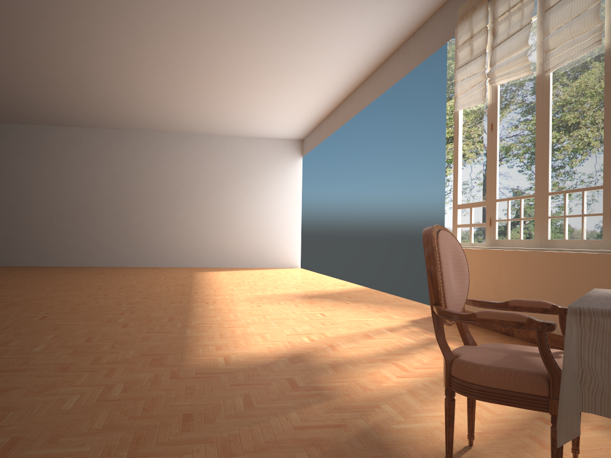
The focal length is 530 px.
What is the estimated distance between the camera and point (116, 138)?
50.5 ft

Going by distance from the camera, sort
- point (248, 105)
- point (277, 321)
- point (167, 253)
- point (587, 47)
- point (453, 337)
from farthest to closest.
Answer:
point (167, 253) > point (248, 105) > point (277, 321) > point (453, 337) > point (587, 47)

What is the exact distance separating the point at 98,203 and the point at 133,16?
29.0ft

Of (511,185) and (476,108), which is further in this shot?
(476,108)

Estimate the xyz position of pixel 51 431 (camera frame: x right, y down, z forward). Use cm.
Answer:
(-111, 86, 232)

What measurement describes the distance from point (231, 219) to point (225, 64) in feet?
23.2

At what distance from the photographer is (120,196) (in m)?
15.4

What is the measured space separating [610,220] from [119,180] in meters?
13.9

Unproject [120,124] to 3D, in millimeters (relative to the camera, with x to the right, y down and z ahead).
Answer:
(-5126, -3086, 14687)

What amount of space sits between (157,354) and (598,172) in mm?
3610

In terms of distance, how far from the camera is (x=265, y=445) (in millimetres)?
2196

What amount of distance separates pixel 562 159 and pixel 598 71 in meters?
0.74

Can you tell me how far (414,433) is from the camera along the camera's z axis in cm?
237

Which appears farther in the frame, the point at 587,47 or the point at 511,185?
the point at 511,185

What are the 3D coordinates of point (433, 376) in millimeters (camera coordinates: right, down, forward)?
(822, 903, 3396)

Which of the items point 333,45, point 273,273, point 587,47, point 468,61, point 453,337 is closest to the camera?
point 587,47

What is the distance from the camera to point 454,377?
195cm

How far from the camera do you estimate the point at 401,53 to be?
840 cm

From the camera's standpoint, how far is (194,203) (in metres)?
15.8

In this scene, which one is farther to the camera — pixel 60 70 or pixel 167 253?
pixel 167 253

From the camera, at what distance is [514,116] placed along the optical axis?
17.0 feet

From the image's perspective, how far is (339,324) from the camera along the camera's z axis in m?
5.46

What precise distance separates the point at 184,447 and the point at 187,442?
6 cm
